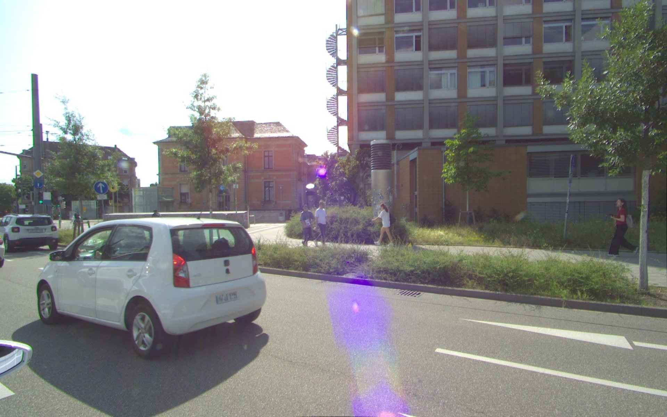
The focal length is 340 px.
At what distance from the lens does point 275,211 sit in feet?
129

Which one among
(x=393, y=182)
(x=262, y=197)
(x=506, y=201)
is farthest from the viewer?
(x=262, y=197)

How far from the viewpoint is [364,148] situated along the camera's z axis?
30238mm

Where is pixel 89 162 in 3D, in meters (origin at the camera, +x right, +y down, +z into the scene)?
(-13.36, -2.73, 18.62)

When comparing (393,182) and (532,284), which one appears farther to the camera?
(393,182)

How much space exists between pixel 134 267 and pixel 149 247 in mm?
323

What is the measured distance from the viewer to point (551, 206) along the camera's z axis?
20.2 metres

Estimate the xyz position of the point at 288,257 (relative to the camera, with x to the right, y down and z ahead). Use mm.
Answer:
(-1244, 1141, 9436)

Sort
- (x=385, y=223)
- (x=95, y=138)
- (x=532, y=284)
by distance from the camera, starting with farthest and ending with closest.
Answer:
(x=95, y=138) > (x=385, y=223) > (x=532, y=284)

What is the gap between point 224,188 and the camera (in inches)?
483

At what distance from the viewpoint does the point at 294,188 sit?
1826 inches

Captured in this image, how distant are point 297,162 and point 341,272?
40.0 metres

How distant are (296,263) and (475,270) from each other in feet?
14.4

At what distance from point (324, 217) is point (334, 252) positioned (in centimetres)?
479

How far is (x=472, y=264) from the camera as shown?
7.31 meters

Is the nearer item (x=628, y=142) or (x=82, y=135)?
(x=628, y=142)

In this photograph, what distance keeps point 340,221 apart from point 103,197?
11.2 metres

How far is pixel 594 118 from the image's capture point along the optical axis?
5688 mm

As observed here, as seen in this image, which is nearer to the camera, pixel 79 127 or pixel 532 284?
pixel 532 284

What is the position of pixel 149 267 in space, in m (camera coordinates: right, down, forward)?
(-1.99, 0.54, 3.67)

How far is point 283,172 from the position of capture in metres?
46.6

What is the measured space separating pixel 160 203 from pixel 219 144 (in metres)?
31.8

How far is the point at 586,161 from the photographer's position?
19923mm
